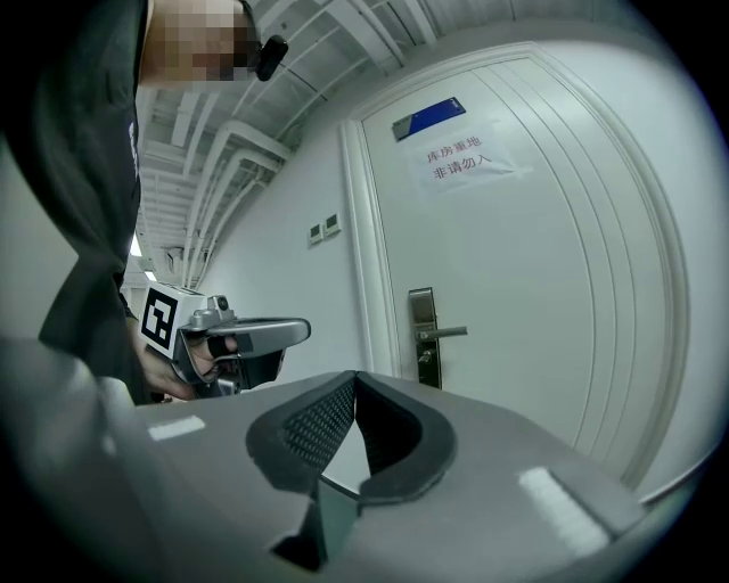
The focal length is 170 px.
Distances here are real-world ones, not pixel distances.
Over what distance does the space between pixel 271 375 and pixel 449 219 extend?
557 mm

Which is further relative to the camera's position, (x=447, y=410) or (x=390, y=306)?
(x=390, y=306)

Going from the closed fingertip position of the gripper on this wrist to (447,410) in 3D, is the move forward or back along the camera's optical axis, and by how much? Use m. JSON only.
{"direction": "back", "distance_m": 0.044}

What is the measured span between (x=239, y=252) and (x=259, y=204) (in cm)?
51.8

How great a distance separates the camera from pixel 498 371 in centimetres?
37.2

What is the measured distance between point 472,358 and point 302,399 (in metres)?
0.50

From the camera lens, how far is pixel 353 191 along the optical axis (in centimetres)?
63.5

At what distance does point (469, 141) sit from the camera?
1.315 ft

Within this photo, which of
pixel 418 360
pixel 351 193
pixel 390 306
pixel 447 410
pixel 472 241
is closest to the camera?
pixel 447 410

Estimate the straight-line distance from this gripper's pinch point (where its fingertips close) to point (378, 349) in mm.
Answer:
480

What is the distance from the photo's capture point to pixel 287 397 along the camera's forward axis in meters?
0.07

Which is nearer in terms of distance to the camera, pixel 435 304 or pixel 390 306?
pixel 435 304

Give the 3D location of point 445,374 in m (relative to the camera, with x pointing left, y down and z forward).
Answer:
(-0.243, 0.252, 0.454)

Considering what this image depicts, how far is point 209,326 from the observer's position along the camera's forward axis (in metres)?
0.13

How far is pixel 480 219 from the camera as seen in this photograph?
41.0 cm

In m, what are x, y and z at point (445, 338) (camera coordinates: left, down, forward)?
(-0.237, 0.144, 0.462)

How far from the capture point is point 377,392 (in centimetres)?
8.1

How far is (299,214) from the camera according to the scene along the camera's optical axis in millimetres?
877

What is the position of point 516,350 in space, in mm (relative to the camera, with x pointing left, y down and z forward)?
(-398, 159, 350)

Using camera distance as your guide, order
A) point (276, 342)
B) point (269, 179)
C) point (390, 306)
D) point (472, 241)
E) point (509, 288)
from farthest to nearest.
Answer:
1. point (269, 179)
2. point (390, 306)
3. point (472, 241)
4. point (509, 288)
5. point (276, 342)

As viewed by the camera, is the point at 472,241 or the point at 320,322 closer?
the point at 472,241

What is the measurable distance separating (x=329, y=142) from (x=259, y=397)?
3.668ft

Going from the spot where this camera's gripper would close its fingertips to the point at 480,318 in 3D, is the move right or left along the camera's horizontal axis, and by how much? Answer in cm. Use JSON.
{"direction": "right", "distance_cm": 32.1}

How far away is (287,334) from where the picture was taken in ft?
0.53

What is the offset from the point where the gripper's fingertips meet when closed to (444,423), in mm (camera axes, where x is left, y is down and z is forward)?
(-39, -1, -53)

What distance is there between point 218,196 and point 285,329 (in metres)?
1.74

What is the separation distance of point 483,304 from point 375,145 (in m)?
0.74
